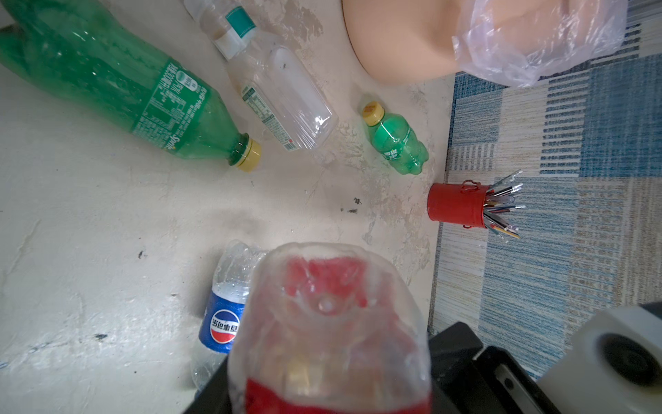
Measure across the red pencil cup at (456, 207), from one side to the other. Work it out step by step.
True size ≈ 8.5 cm
Opposite edges: (454, 223), (459, 184)
Size in pixels = sqrt((459 - 454)^2 + (223 - 184)^2) = 39 px
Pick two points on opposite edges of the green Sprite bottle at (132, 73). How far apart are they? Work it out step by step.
True size ≈ 5.3 cm
Opposite edges: (110, 119), (147, 44)
Size in pixels = sqrt((147 - 110)^2 + (119 - 44)^2) = 84 px
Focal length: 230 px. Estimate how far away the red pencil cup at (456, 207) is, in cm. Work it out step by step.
Distance = focal length * true size / size in pixels = 230 * 8.5 / 39 = 50.1 cm
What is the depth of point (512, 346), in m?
0.53
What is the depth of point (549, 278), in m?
0.50
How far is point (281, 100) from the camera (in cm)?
21.9
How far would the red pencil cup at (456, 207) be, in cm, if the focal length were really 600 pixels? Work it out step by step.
Distance = focal length * true size / size in pixels = 600 * 8.5 / 39 = 130.8 cm
